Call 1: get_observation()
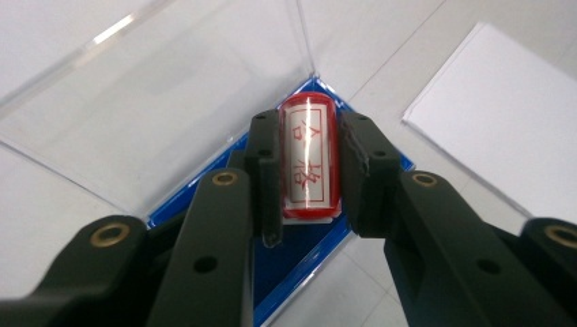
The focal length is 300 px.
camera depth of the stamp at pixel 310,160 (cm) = 10.3
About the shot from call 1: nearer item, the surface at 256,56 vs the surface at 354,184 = surface at 354,184
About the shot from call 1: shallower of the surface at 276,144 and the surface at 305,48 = surface at 276,144
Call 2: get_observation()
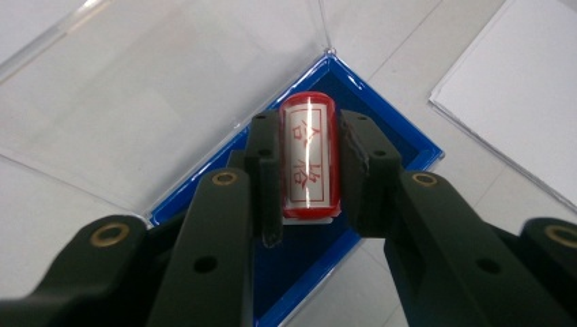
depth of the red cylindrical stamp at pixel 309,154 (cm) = 10.3
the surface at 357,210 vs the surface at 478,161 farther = surface at 478,161
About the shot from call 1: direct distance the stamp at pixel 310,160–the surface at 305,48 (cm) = 13.6
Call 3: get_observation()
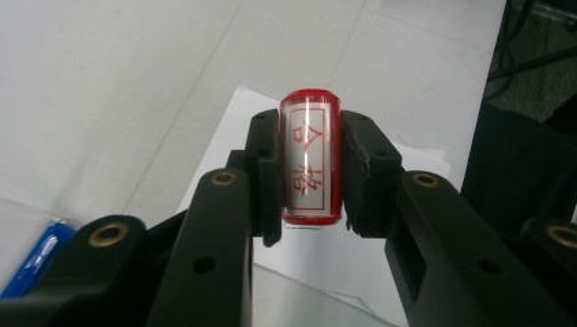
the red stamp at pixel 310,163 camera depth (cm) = 10.1
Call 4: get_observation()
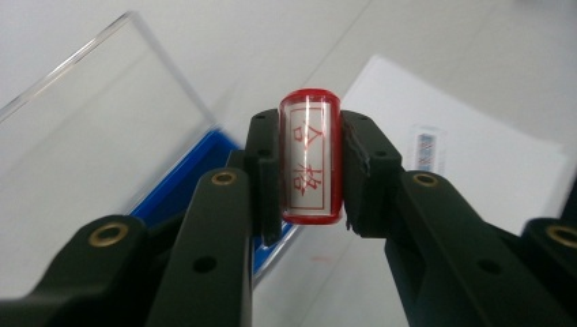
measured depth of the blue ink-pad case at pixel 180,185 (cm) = 18.9
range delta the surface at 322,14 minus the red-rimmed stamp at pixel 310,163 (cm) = 15.2
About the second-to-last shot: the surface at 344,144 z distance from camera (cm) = 10.5
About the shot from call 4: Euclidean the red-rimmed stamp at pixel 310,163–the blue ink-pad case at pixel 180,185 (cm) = 11.8
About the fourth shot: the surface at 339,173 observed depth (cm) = 10.4
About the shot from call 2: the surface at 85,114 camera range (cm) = 17.7
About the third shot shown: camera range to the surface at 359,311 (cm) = 17.4
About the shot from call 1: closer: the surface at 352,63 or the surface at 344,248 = surface at 344,248
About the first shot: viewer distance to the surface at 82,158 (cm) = 18.6
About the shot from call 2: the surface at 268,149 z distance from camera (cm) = 8.8
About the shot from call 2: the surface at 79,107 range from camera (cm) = 17.8
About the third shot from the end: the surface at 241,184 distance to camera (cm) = 7.7
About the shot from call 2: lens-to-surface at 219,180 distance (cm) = 8.1
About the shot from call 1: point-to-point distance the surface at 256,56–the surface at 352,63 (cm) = 6.9
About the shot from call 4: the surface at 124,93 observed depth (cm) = 22.5
